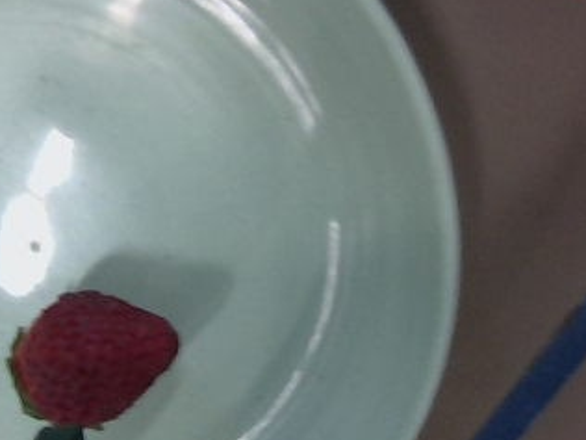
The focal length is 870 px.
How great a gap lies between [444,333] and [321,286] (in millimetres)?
30

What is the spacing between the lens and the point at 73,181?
7.72 inches

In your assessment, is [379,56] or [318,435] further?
[318,435]

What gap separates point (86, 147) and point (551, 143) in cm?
10.2

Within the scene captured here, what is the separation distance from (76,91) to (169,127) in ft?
0.071

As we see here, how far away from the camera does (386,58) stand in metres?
0.167

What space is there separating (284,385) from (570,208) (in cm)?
7.7

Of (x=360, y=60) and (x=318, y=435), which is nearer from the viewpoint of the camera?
(x=360, y=60)

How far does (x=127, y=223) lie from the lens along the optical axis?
0.198 meters

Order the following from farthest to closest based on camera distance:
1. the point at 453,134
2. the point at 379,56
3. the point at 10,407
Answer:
the point at 10,407 > the point at 453,134 > the point at 379,56

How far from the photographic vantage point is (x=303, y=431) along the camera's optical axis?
20.5cm

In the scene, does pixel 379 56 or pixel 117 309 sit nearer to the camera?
pixel 379 56

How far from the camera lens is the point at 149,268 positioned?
0.201 meters

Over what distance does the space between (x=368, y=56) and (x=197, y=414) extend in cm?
9.8

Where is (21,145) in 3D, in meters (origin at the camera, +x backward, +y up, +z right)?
(-0.194, 0.017, -0.061)

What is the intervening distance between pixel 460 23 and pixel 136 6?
6.8 centimetres

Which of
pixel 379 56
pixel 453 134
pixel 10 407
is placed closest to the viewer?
pixel 379 56

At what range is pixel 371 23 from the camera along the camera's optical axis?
164 millimetres

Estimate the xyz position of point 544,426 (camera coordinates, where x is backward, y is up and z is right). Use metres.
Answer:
(-0.213, -0.051, 0.062)

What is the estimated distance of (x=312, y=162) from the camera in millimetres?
184

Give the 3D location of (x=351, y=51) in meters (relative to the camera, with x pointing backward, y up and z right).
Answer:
(-0.170, 0.033, 0.011)

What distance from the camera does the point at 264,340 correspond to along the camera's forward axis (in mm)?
202

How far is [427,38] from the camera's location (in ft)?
0.607
